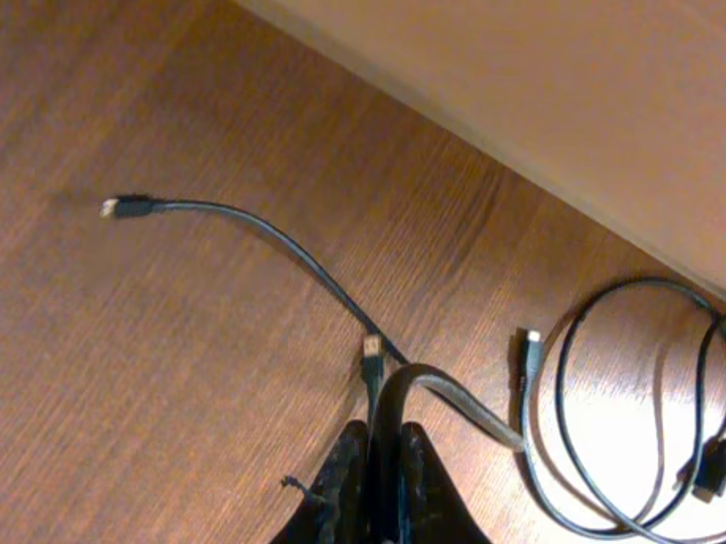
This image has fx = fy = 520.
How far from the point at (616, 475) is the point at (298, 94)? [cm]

36.8

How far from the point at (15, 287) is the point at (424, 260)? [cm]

28.1

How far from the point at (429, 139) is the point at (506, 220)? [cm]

8.6

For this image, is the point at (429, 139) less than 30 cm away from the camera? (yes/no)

no

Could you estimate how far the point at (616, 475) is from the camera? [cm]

36.4

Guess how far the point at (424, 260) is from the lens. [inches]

14.9

